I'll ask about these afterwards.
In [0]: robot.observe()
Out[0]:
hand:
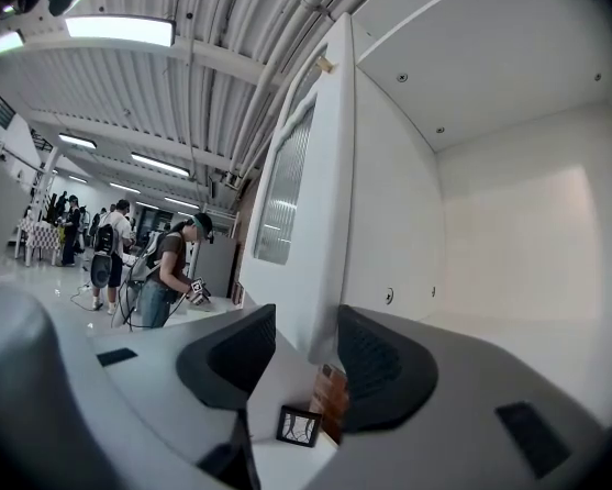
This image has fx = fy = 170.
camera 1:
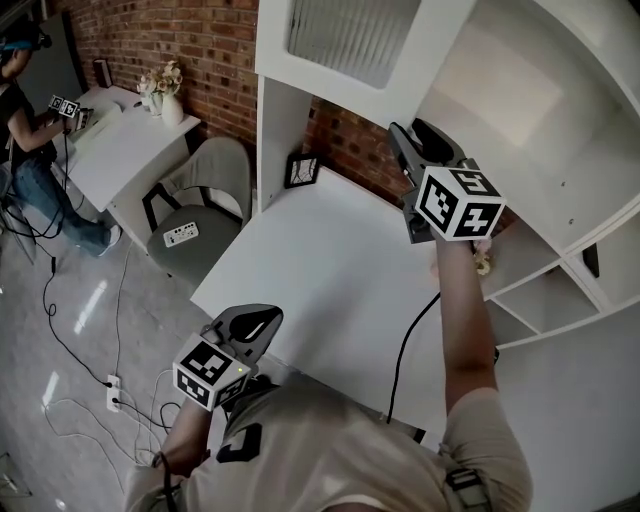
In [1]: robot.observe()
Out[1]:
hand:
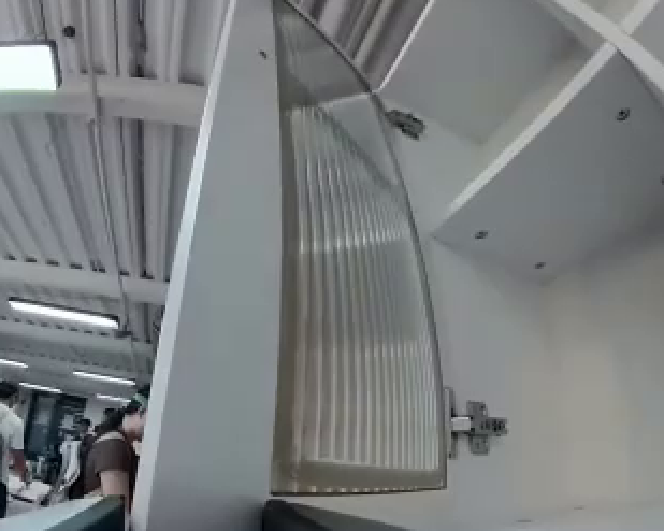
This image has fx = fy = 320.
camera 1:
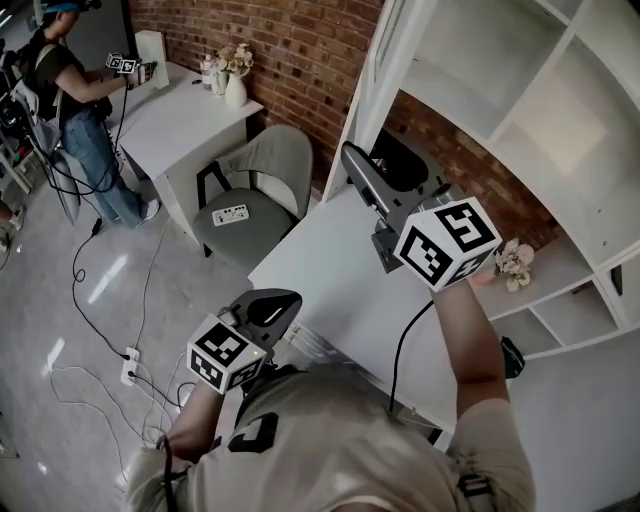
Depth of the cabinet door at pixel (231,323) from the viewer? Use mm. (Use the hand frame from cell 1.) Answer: Around 99 mm
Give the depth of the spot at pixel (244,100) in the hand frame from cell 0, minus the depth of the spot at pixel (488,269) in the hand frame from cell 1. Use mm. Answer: 952 mm
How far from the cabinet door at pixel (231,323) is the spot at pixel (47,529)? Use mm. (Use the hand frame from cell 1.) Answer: Around 77 mm
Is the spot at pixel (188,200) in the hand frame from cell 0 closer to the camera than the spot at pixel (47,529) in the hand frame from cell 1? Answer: No
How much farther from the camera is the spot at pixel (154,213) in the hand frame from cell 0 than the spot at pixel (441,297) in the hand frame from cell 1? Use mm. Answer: 3282 mm
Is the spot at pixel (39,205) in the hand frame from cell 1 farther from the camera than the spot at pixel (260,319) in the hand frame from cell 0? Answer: Yes
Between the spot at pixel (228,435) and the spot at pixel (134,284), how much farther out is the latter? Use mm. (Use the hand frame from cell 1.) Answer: Around 2609 mm
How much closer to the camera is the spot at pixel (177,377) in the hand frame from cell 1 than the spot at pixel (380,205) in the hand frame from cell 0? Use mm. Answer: 57 mm
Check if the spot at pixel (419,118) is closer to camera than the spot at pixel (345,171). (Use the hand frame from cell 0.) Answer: No
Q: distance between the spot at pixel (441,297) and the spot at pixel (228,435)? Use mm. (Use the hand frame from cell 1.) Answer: Around 307 mm
